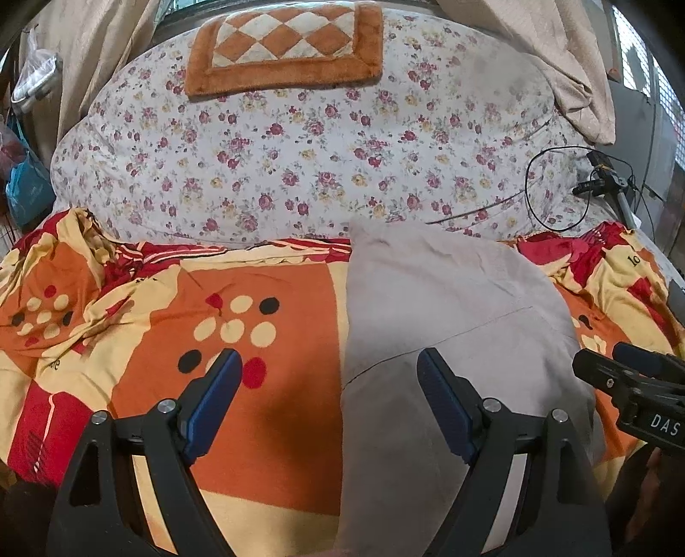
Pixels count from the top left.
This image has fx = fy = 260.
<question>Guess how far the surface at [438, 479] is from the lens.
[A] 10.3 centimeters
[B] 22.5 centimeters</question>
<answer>[A] 10.3 centimeters</answer>
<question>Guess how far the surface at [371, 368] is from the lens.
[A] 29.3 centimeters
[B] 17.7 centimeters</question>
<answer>[B] 17.7 centimeters</answer>
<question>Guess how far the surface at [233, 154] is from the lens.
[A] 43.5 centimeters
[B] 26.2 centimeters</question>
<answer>[A] 43.5 centimeters</answer>
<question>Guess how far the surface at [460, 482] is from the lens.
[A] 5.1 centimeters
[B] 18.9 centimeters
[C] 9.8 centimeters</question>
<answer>[C] 9.8 centimeters</answer>
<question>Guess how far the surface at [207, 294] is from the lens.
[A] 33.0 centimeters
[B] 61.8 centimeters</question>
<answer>[A] 33.0 centimeters</answer>
